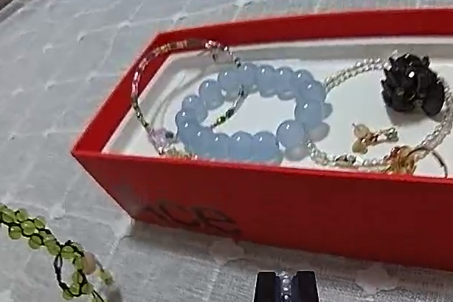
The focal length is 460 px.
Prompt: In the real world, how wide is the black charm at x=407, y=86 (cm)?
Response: about 2.5 centimeters

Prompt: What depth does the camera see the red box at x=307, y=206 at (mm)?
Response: about 161 millimeters

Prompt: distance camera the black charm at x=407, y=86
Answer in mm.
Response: about 167 millimeters

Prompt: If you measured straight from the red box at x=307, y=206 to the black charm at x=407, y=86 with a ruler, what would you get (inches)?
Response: about 2.3 inches

